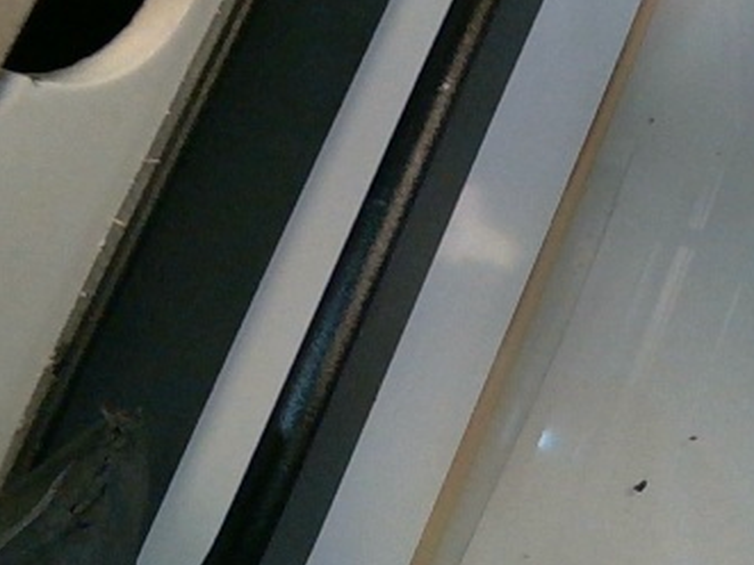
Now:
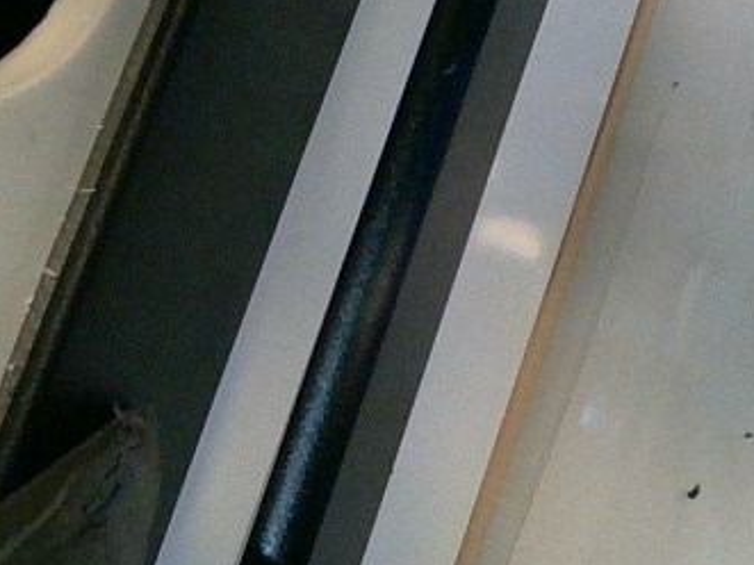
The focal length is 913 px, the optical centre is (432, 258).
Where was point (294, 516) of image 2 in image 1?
[300, 418]
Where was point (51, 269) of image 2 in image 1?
[120, 220]
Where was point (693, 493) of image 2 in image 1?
[640, 486]
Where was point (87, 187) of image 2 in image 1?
[154, 159]
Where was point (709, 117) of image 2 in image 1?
[679, 151]
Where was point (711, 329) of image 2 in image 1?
[667, 340]
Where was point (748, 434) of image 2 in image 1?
[693, 436]
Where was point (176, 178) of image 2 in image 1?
[223, 158]
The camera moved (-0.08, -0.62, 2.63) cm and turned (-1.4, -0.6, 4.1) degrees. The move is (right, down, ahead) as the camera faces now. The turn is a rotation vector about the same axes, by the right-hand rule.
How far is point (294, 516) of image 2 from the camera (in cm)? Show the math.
Match in image 1: (300, 418)
Lens distortion: small
Without the rotation = (300, 418) rotated by (1.4, 0.6, -4.1) degrees = (321, 404)
Disparity in y = 404 − 516 = -112 px
Pixels from centre = 404 − 258 = 146 px
Depth = (focal length × move down − pixels from centre × move ahead) ÷ disparity = (913 × (-0.62) − 146 × 2.63) ÷ (-112) = (-566.06 − 383.98) ÷ (-112) = -950.04 ÷ (-112) = 8.5 cm
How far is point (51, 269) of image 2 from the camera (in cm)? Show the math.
Match in image 1: (120, 220)
Lens distortion: small
Without the rotation = (120, 220) rotated by (1.4, 0.6, -4.1) degrees = (128, 220)
Disparity in x = 128 − 51 = 77 px
Pixels from centre = 128 − 432 = -304 px
Depth = (focal length × move right − pixels from centre × move ahead) ÷ disparity = (913 × (-0.08) − (-304) × 2.63) ÷ 77 = (-73.04 − (-799.52)) ÷ 77 = 726.48 ÷ 77 = 9.4 cm
